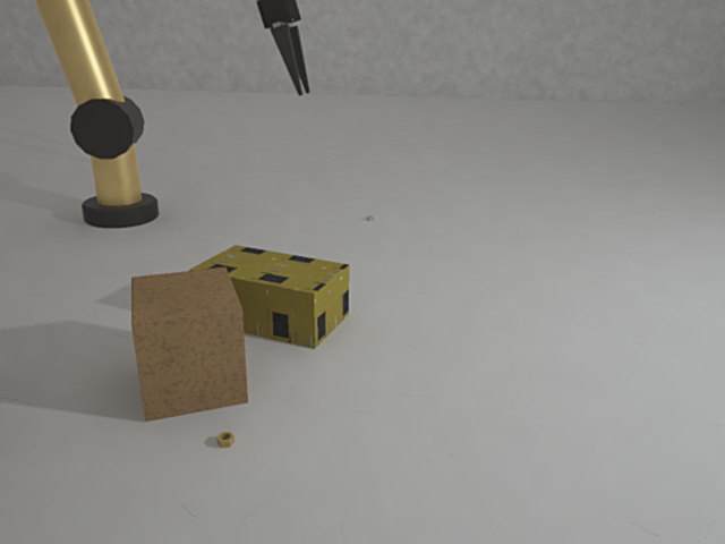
whats closer to the camera the point at (122,372) or the box near (188,342) -> the box near (188,342)
whats closer to the camera the point at (158,305) or the point at (220,261) -> the point at (158,305)
whats closer to the camera the point at (648,536) or the point at (58,116) -> the point at (648,536)
whats closer to the camera the point at (343,299) or the point at (84,116) -> the point at (343,299)
How long would a straight line from the point at (158,305) to the box near (188,342) be (centimetres)? -> about 4.5 cm
